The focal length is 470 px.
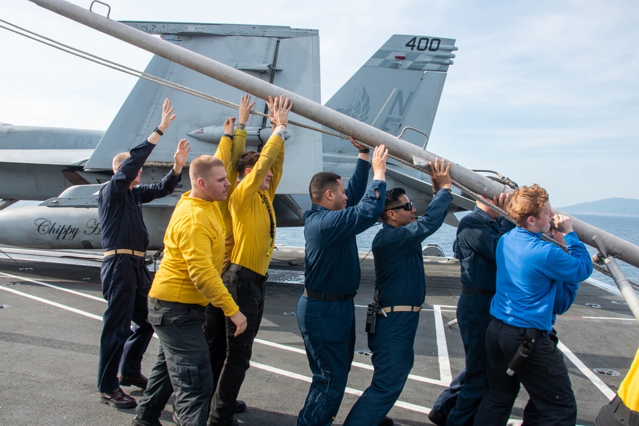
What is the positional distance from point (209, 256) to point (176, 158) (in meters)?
1.57

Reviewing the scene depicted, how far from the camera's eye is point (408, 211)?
3.57 metres

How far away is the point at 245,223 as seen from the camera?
3441mm

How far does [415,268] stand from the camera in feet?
11.2

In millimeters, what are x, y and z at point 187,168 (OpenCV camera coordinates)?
(-2396, -801, 8547)

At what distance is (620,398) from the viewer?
227 cm

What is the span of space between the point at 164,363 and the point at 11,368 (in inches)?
77.0

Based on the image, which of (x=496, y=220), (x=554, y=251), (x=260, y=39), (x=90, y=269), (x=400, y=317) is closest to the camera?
(x=554, y=251)

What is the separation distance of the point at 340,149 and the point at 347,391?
7025mm

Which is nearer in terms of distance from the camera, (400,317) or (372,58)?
(400,317)

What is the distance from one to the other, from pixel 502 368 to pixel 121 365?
3.07 metres

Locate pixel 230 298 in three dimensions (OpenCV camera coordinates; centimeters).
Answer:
(-55, 53, 290)

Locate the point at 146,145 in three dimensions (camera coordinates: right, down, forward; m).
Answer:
(-1.41, -0.55, 3.82)

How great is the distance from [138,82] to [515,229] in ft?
23.6

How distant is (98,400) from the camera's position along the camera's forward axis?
3.79m

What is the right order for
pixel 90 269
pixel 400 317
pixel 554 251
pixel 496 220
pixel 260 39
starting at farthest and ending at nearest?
pixel 90 269 > pixel 260 39 > pixel 496 220 > pixel 400 317 > pixel 554 251

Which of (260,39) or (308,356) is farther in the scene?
(260,39)

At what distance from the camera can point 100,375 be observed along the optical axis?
12.3 ft

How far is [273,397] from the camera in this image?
4.06m

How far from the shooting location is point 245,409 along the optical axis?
3.80 m

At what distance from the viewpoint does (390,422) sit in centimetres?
366

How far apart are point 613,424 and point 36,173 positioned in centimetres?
1150

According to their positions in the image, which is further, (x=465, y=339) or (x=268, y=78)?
(x=268, y=78)
